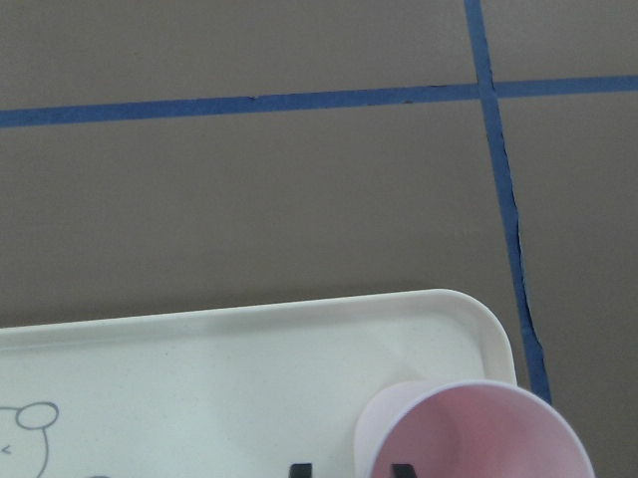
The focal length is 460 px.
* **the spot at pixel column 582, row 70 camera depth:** 27 centimeters.
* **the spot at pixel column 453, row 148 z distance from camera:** 26 centimeters.
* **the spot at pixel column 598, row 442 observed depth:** 23 centimeters.
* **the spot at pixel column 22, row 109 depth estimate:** 24 centimeters.
